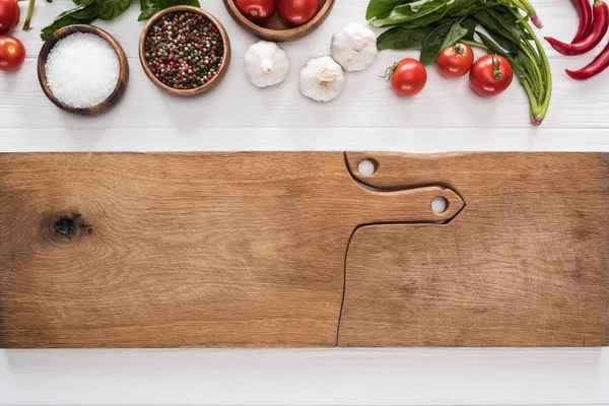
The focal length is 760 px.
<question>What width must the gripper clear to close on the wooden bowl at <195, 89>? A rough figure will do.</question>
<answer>roughly 10 cm</answer>
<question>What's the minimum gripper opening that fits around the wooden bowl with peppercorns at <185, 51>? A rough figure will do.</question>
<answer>roughly 10 cm</answer>
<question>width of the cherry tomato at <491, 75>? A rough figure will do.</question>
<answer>roughly 5 cm</answer>
